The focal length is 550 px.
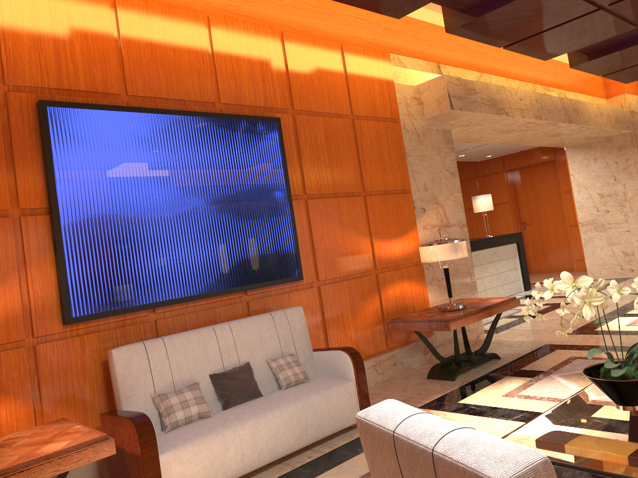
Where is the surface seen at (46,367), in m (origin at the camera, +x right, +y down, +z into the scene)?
(-1.68, 0.93, 3.40)

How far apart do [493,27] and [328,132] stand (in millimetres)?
1929

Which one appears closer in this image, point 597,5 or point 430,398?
point 430,398

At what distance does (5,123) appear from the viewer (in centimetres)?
347

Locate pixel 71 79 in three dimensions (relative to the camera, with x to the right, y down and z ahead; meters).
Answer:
(-1.69, -0.93, 3.76)

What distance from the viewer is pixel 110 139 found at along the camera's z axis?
3.84 metres

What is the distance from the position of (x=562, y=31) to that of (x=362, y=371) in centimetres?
420

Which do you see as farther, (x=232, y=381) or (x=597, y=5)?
(x=597, y=5)

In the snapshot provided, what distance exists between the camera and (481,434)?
1.06 metres

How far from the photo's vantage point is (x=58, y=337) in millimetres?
3495

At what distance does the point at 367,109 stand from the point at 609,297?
12.7 ft

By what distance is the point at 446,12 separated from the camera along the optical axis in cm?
536

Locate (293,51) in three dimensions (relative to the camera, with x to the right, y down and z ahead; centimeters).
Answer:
(-24, -156, 522)

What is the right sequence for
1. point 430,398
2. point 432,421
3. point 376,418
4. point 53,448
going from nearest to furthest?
point 432,421, point 376,418, point 53,448, point 430,398

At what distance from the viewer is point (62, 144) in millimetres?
3613

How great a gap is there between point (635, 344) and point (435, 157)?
172 inches

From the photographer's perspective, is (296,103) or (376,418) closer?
(376,418)

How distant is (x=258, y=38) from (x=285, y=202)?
151 cm

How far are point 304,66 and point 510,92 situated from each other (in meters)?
3.42

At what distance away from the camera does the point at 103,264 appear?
3.68 meters

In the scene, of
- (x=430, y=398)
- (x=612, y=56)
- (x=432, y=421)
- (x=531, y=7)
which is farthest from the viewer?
(x=612, y=56)

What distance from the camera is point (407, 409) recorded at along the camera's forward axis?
4.20 feet

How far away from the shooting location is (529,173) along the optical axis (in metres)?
13.8
